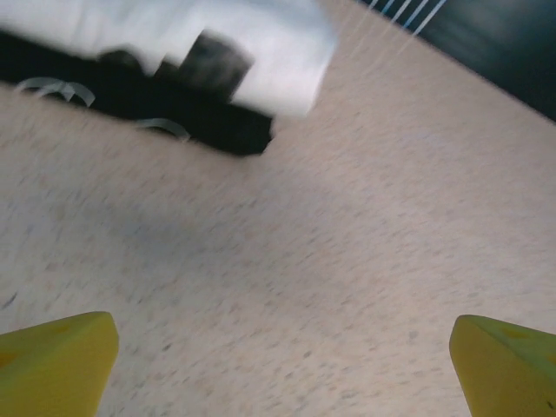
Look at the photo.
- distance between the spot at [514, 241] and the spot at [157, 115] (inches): 14.7
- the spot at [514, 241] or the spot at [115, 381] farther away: spot at [514, 241]
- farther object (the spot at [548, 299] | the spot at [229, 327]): spot at [548, 299]
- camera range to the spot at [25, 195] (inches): 7.9
